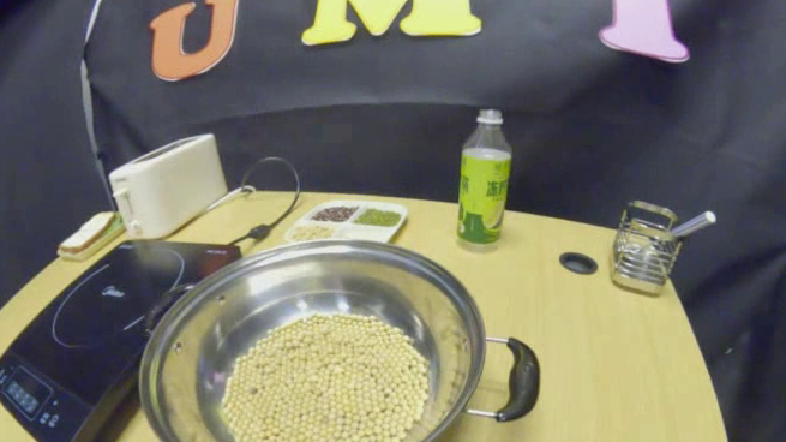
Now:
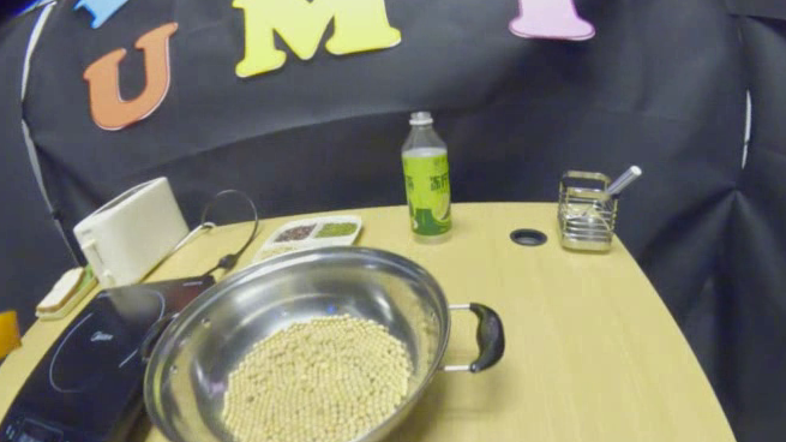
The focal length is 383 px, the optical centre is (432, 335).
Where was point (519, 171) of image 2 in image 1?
[581, 188]
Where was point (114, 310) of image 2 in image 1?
[133, 265]
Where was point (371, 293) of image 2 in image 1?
[402, 299]
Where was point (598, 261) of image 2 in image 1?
[646, 303]
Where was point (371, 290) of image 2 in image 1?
[403, 295]
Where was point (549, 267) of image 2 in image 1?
[594, 300]
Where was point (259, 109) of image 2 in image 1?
[320, 80]
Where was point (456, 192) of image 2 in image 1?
[512, 200]
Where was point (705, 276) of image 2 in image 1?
[743, 330]
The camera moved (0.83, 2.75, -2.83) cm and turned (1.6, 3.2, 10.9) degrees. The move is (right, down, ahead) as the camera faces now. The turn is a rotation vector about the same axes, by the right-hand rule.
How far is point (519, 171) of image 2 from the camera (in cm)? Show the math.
Same point in image 1: (581, 188)
Lens distortion: too large to triangulate
Depth ≈ 69.3 cm
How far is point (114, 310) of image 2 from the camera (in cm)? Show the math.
Same point in image 1: (133, 265)
Lens distortion: too large to triangulate
Depth ≈ 37.7 cm
